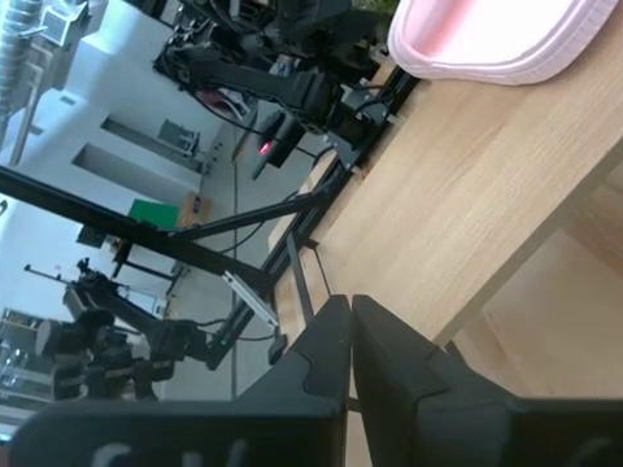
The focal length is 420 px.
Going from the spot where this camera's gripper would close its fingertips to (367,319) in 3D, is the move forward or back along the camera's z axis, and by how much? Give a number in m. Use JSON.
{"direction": "back", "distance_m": 0.020}

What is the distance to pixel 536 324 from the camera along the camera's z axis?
364 mm

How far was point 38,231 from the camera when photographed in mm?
4733

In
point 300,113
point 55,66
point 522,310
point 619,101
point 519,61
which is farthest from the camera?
point 55,66

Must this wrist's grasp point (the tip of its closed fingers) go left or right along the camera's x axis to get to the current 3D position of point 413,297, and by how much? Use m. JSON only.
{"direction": "right", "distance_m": 0.058}

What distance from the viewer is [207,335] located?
1.019m

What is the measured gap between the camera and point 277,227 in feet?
3.303

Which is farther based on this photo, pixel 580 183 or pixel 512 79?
pixel 512 79

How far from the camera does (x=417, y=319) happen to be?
0.277 m

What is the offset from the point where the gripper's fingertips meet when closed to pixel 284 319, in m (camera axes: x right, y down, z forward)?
(-0.062, 0.144, 0.691)

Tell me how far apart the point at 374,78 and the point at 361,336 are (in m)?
0.868

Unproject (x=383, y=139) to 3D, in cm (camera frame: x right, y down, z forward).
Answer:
(12.7, -16.5, 74.4)

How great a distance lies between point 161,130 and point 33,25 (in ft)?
5.074

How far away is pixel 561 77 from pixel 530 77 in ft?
0.056

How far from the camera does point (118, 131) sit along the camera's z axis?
4.882 m

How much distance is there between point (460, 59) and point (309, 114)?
42.3 cm

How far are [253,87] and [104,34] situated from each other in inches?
196.47

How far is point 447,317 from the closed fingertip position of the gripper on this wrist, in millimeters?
165

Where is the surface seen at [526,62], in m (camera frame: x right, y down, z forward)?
(0.126, -0.100, 0.245)

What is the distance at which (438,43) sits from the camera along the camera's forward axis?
0.346m

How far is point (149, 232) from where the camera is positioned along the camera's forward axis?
0.810 m

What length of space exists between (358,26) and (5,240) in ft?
17.530

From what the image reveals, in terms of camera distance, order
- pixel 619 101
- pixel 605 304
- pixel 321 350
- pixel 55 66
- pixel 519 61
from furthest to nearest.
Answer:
1. pixel 55 66
2. pixel 605 304
3. pixel 519 61
4. pixel 619 101
5. pixel 321 350

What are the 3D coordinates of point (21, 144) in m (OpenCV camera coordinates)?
(-3.099, -0.950, 4.520)

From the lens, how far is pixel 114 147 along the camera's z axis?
4.860 metres

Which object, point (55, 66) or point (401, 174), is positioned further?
point (55, 66)

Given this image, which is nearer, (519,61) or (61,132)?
(519,61)
